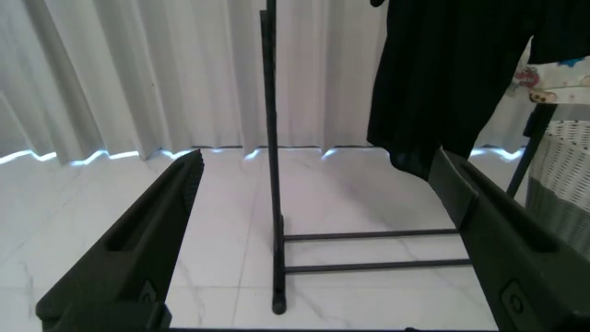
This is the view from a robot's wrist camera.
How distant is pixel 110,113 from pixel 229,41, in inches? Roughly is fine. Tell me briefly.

Straight-line distance, pixel 229,41 to pixel 110,113: 28 in.

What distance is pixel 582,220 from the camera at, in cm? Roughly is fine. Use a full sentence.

The camera sees pixel 582,220 at a depth of 74 cm.

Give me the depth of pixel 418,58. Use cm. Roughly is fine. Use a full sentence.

The z-distance from the camera to pixel 418,58 is 73 cm.

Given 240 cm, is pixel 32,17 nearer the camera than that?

Yep

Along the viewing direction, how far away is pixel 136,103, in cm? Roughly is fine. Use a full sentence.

The distance between the lens and pixel 136,103 is 143 cm.

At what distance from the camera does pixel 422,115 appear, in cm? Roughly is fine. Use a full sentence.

The estimated depth of pixel 422,115 from the camera is 78 cm.

